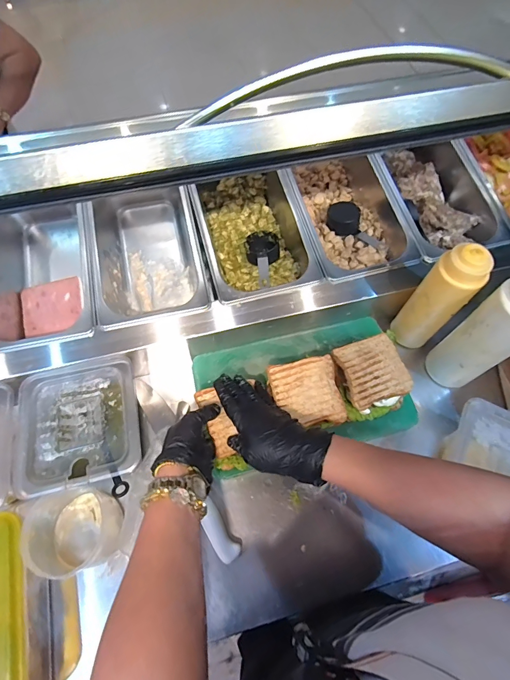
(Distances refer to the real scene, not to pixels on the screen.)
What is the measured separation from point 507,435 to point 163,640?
489mm

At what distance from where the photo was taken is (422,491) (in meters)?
0.353

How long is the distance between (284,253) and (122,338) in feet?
1.065

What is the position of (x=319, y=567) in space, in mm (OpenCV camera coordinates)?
(92, 322, 515)

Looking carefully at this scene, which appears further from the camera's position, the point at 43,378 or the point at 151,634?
the point at 43,378

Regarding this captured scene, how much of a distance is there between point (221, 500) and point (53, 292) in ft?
1.532

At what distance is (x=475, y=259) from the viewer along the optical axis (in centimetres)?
47.8

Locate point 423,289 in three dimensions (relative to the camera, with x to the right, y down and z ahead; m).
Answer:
(0.262, -0.078, 0.564)

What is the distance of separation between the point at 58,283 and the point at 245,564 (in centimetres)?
56.2

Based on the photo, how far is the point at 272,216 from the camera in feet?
2.336

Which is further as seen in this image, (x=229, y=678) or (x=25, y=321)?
(x=229, y=678)

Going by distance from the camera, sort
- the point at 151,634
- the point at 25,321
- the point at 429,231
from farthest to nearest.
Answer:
the point at 429,231, the point at 25,321, the point at 151,634

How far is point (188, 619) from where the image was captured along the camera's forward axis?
297 mm

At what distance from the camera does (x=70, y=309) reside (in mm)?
640

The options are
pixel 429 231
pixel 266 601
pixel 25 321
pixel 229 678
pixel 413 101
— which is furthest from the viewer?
pixel 229 678

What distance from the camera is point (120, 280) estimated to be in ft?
2.151

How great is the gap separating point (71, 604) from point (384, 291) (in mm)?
666

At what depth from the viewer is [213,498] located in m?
0.552

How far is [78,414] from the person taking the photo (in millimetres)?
522

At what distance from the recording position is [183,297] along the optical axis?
67.2 centimetres

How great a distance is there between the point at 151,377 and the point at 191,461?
0.247 metres

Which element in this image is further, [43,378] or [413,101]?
[43,378]

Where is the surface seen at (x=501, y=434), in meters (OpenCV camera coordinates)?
(0.345, 0.132, 0.508)
